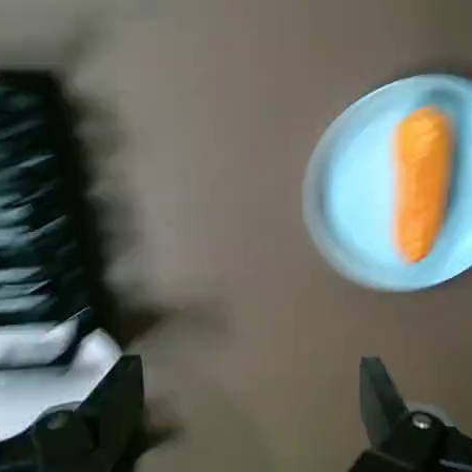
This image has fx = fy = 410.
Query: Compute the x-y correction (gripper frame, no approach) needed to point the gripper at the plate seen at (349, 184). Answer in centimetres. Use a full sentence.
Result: The sideways and vertical offset from the gripper's axis to the plate seen at (349, 184) is 7.1 cm right and 6.2 cm up.
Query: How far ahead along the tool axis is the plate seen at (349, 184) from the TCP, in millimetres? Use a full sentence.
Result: The plate seen at (349, 184) lies ahead of the gripper tips, along the gripper axis, by 209 mm.
